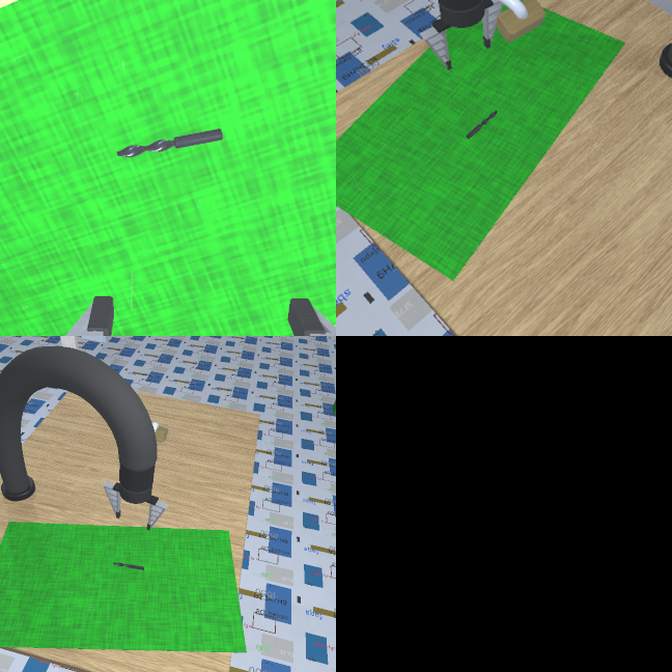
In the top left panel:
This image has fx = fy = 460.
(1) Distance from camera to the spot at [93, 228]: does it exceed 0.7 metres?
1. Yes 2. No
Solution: 2
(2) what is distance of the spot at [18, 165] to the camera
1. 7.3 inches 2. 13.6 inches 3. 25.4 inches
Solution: 2
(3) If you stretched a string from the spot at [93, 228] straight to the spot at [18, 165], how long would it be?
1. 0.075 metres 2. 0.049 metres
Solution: 1
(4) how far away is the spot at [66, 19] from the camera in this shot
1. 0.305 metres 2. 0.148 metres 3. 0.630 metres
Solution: 1
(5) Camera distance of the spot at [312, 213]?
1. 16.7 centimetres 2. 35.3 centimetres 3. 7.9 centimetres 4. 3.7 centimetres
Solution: 2
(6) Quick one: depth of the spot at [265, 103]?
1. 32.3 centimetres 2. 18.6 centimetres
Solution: 1
